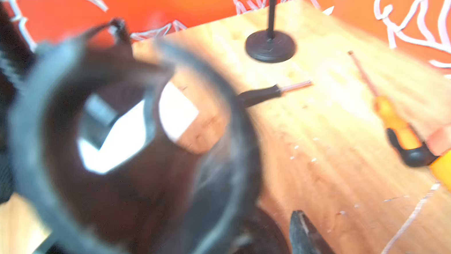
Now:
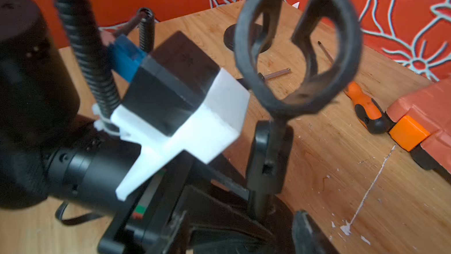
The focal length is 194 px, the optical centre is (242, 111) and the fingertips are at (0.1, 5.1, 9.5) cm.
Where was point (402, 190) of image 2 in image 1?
[443, 247]
